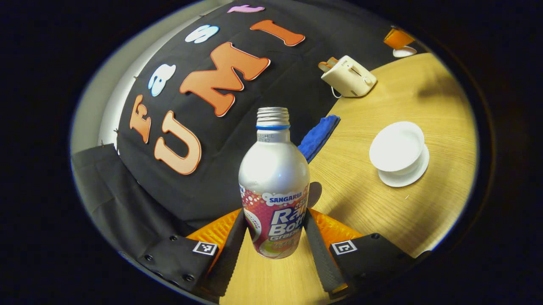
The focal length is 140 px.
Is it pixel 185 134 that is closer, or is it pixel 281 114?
pixel 281 114

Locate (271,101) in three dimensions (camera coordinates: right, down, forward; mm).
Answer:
(2, -248, 513)

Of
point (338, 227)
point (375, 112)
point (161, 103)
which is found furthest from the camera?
point (161, 103)

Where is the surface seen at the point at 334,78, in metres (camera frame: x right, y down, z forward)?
(0.220, -0.304, 0.366)

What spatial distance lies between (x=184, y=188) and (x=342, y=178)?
2.149ft

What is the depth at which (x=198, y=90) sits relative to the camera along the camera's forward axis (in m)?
0.461

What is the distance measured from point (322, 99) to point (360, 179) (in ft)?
1.683

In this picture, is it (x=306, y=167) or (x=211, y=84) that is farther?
(x=211, y=84)

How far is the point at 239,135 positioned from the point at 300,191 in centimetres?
47.6

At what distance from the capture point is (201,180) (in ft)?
1.784

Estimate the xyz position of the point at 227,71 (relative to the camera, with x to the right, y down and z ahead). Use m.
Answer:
(-0.187, -0.406, 0.458)

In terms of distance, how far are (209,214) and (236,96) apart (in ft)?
2.098

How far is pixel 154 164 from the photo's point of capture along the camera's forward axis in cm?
51.6

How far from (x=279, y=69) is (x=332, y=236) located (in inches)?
26.08

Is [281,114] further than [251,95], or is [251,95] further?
[251,95]

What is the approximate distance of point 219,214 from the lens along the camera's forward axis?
0.584 metres

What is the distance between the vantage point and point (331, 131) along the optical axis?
1.387ft

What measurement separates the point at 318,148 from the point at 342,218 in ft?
0.976

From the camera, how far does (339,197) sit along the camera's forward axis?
0.689 ft

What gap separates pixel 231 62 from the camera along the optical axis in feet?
1.479

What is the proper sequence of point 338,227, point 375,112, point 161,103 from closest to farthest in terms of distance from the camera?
1. point 338,227
2. point 375,112
3. point 161,103

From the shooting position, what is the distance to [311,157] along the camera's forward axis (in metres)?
0.437

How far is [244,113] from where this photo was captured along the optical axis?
515 millimetres
